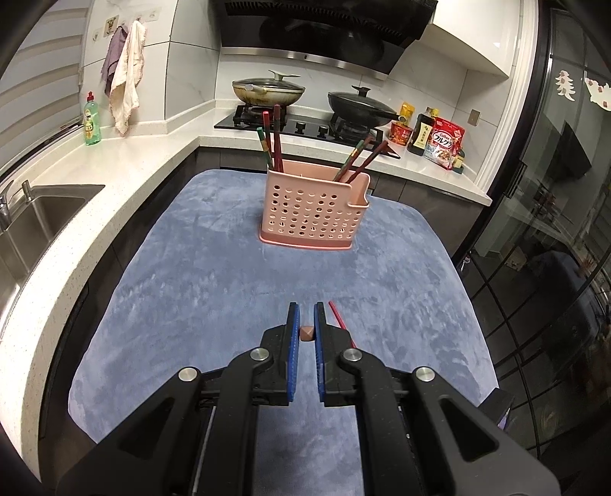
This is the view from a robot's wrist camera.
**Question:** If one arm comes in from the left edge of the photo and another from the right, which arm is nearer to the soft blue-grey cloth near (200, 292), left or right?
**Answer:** left

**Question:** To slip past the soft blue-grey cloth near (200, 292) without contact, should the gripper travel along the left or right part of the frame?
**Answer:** right

